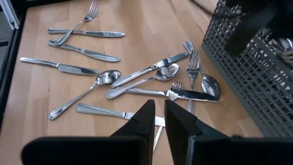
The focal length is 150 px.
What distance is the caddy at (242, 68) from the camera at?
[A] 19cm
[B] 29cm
[B]
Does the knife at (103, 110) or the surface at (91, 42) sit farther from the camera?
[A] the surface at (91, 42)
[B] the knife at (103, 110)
[A]
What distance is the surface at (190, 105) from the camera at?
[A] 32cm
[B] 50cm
[A]
